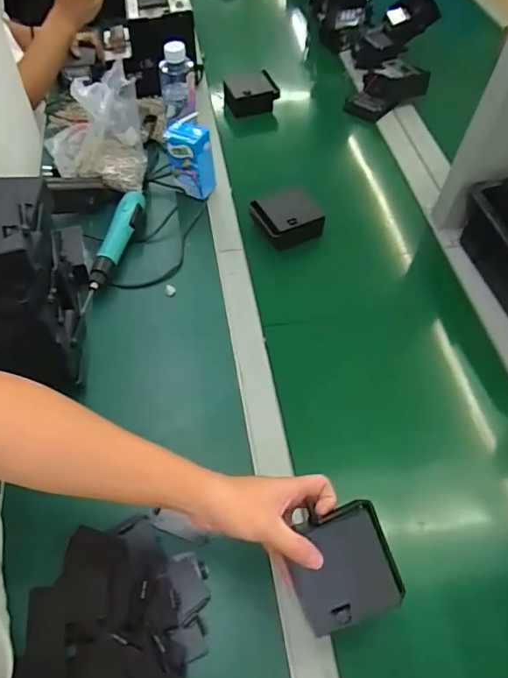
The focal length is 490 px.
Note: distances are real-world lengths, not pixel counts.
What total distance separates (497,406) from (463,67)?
0.754 m

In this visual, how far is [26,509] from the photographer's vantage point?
0.514 meters

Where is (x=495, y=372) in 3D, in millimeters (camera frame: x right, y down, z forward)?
(380, 58, 844)

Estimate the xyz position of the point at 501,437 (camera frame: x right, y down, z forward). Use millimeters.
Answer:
(374, 155, 804)

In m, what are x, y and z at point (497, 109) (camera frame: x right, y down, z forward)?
(0.300, -0.288, 0.680)

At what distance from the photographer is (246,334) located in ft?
2.443

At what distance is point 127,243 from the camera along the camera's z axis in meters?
0.787

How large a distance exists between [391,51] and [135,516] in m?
1.050

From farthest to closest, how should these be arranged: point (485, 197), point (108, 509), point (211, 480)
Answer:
1. point (485, 197)
2. point (108, 509)
3. point (211, 480)

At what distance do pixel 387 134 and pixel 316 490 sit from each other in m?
0.810

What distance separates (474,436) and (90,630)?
100.2cm

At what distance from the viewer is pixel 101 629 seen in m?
0.444

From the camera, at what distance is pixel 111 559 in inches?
19.97

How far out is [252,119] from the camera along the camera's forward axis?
1.065 m

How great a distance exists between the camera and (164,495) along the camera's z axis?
40.9 centimetres

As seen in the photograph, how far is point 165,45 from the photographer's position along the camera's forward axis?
78.1 cm

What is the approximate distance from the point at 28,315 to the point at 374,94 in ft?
2.874

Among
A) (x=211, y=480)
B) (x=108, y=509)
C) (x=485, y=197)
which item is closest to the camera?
(x=211, y=480)

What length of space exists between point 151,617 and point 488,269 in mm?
642

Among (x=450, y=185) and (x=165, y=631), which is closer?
(x=165, y=631)

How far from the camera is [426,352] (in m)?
1.230

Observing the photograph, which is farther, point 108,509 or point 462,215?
point 462,215

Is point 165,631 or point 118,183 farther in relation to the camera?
point 118,183
